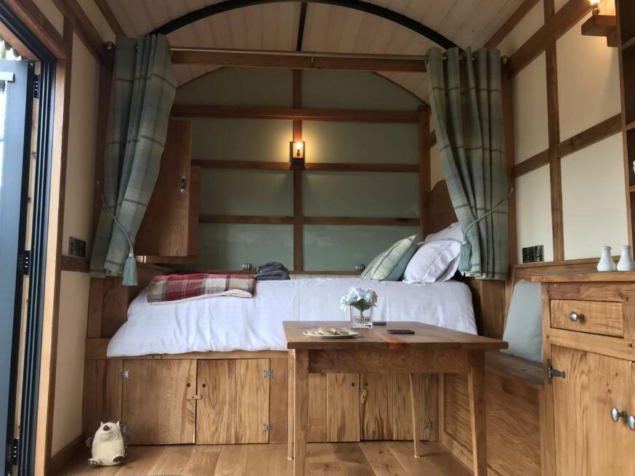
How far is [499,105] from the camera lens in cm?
314

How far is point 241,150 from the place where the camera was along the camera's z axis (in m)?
4.73

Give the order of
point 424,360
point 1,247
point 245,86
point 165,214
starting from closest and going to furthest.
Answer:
point 424,360 < point 1,247 < point 165,214 < point 245,86

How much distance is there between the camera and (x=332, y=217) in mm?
4735

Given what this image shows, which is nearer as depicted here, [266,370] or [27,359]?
[27,359]

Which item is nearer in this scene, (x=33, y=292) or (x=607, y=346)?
(x=607, y=346)

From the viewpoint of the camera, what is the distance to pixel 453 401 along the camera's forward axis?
287 centimetres

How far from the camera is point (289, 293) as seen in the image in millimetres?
3034

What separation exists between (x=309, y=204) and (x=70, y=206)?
8.07 feet

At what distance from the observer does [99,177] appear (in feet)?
9.73

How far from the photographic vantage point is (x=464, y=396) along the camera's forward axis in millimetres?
2702

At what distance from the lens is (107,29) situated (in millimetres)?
3117

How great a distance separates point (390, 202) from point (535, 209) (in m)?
1.92

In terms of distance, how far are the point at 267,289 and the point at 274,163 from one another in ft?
6.45

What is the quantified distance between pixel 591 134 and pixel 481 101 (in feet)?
2.73

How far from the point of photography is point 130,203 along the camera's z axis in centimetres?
286

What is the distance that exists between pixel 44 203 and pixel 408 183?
329cm

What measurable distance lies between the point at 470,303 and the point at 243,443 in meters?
1.60

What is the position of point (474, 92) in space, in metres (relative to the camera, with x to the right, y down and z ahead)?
(0.99, -0.91, 3.15)

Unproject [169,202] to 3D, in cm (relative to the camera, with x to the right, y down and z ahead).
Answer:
(-98, -24, 331)

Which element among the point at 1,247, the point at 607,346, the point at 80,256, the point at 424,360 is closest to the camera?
the point at 607,346

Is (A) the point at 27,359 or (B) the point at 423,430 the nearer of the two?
(A) the point at 27,359

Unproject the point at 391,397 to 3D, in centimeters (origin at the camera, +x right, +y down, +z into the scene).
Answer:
(45, 96, 301)
